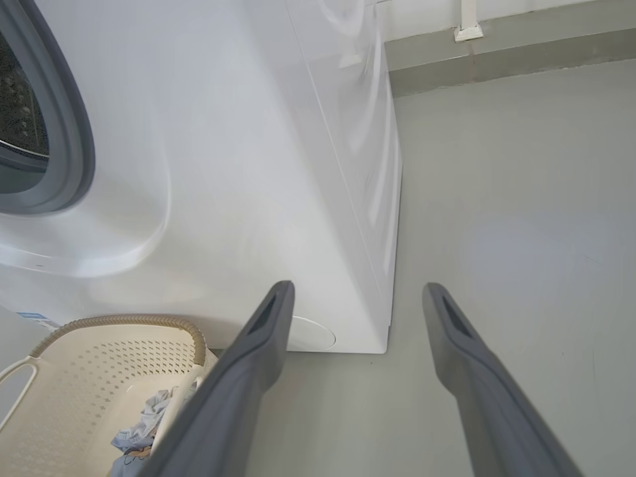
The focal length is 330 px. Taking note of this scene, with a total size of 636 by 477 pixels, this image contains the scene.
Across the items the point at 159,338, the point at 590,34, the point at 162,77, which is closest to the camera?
the point at 162,77

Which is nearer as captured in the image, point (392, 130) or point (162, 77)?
point (162, 77)

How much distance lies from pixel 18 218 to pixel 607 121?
34.39 inches

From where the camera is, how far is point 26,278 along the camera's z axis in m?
0.41

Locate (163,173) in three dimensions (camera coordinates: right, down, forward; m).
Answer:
(-0.104, -0.044, 0.231)

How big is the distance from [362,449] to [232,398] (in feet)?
1.19

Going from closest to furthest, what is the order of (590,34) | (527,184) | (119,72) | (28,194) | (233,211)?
(119,72)
(233,211)
(28,194)
(527,184)
(590,34)

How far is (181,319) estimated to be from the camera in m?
0.40

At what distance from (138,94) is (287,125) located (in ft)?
0.31

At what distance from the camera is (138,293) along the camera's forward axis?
0.39 m

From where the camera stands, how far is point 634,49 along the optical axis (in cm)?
60.6

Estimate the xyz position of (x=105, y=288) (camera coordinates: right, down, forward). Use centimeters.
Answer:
(-24.2, 5.7, 39.0)

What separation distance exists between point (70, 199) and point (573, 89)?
2.836 feet

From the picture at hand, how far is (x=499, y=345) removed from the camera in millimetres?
369

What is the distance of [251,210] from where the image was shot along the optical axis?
234 mm

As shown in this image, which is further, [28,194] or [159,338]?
[159,338]

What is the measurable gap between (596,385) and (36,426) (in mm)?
678

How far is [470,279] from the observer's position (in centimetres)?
43.6

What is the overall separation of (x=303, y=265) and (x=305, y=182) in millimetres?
94

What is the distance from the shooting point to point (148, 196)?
0.27 metres

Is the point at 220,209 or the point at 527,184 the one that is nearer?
the point at 220,209

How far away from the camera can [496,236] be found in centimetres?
46.4

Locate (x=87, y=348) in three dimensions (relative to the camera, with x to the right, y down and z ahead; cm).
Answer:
(-32.6, 15.7, 48.3)
